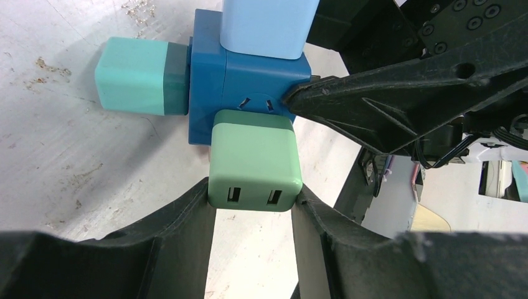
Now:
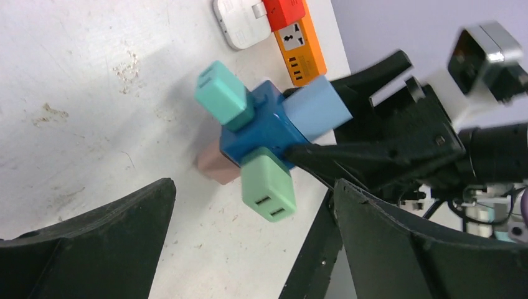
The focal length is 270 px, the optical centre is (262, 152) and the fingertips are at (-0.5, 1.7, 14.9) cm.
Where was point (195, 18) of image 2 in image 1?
out of view
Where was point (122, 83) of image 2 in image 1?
[136, 26]
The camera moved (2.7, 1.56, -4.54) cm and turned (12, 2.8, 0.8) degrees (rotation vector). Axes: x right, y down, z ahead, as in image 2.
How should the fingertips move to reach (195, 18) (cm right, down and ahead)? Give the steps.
Match in image 1: out of view, so can't triangulate
Depth ≈ 28.9 cm
Right of the camera ≈ -7.3 cm
Down from the camera ≈ -14.5 cm
Offset = (right, down, depth) - fingertips = (-7.3, -14.5, 28.9) - (-0.5, 1.7, 14.9) = (-6.8, -16.2, 14.0) cm
Would closing now pinch that exact spot? no
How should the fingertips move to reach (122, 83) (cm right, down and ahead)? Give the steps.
Match in image 1: (136, 26)
Lens distortion: small
Corrected for the turn = (136, 26) rotated by (-12, -2.8, -0.8) degrees = (128, 89)
Parallax in x = 128 - 122 = 6 px, too small to triangulate
Depth ≈ 22.5 cm
Right of the camera ≈ -11.7 cm
Down from the camera ≈ -5.9 cm
Offset = (right, down, depth) - fingertips = (-11.7, -5.9, 22.5) - (-0.5, 1.7, 14.9) = (-11.2, -7.6, 7.6) cm
Would closing now pinch that exact spot? no
